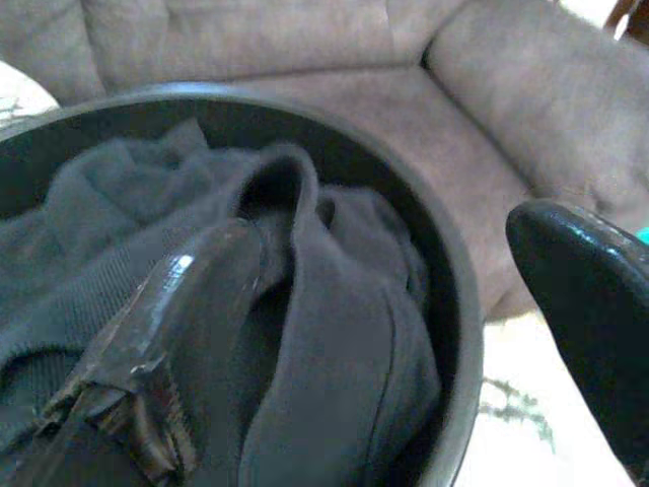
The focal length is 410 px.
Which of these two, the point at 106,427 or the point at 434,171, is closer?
the point at 106,427

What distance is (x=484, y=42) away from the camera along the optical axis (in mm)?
813

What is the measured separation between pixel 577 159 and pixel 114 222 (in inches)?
25.34

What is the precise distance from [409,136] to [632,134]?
0.32 meters

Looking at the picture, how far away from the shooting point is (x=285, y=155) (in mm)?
156

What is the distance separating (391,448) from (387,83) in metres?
0.82

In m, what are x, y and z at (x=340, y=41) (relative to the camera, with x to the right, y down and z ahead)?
(0.026, -0.396, 0.843)

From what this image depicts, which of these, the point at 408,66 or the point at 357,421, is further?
the point at 408,66

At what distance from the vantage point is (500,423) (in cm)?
85.4

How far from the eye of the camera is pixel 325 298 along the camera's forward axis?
140 millimetres

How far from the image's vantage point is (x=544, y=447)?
829 millimetres

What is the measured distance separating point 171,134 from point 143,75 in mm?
625

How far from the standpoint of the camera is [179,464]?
63 millimetres

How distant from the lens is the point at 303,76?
860 mm

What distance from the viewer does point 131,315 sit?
63 mm

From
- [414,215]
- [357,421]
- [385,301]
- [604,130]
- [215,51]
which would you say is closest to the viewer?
[357,421]

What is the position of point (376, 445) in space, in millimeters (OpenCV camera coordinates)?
(17, 71, 140)
